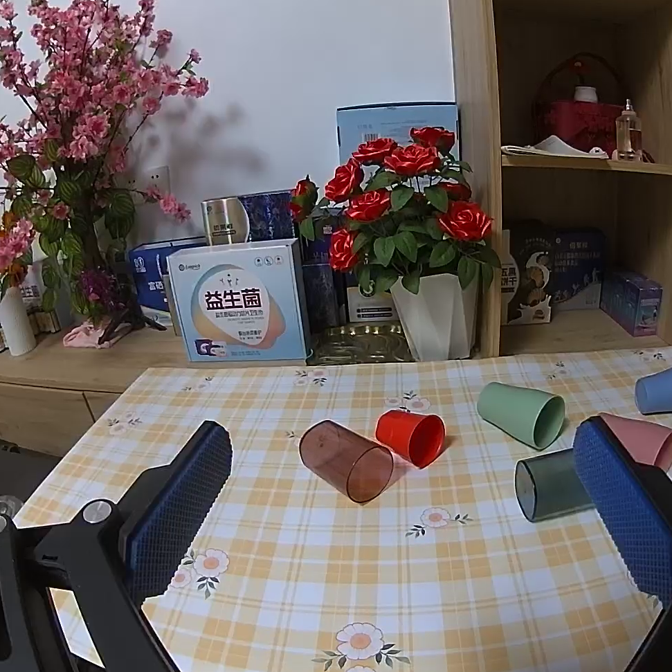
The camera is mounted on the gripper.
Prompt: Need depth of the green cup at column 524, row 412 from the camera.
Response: Its depth is about 0.495 m.

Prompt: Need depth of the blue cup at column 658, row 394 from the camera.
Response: Its depth is about 0.520 m.

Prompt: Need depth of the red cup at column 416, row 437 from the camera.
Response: Its depth is about 0.496 m.

